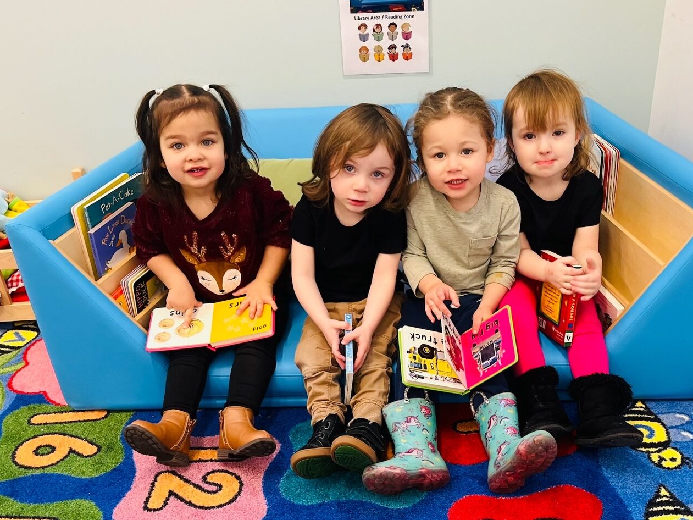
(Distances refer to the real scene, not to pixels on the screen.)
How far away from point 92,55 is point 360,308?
3.74 feet

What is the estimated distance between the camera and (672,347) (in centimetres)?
138

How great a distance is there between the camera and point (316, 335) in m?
1.48

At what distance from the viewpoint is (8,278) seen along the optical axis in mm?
1997

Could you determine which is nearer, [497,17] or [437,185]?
[437,185]

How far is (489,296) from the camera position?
1.43 metres

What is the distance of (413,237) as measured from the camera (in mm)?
1477

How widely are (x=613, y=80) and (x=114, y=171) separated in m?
1.40

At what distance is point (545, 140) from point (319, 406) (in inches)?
28.5

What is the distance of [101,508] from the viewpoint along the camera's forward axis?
1338 mm

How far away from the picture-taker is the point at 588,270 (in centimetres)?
141

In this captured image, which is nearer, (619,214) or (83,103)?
(619,214)

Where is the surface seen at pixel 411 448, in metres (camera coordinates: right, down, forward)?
(0.12, 0.36, 1.28)

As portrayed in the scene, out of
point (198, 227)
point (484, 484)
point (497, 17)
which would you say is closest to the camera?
point (484, 484)

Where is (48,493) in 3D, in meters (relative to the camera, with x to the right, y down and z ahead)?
(-0.59, 0.46, 1.39)

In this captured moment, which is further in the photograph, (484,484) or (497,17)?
(497,17)

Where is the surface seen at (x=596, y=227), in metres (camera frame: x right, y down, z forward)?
(0.56, -0.07, 1.50)

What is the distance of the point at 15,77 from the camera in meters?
2.07

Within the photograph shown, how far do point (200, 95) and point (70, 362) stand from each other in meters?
0.65

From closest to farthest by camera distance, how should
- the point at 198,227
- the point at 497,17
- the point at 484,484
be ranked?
the point at 484,484, the point at 198,227, the point at 497,17

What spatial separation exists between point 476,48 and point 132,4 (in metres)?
0.97

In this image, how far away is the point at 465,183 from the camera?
137 centimetres

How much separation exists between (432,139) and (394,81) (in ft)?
2.27
